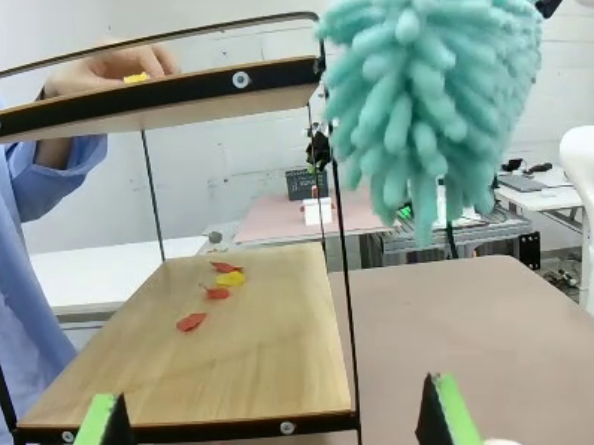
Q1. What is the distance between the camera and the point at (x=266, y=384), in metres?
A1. 0.31m

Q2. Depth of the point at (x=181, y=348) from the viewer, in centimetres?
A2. 38cm

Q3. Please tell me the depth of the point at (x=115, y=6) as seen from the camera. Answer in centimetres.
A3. 338cm

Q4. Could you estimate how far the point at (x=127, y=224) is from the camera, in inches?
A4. 124in

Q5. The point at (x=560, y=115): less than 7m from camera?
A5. yep

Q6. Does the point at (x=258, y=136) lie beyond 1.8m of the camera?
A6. yep

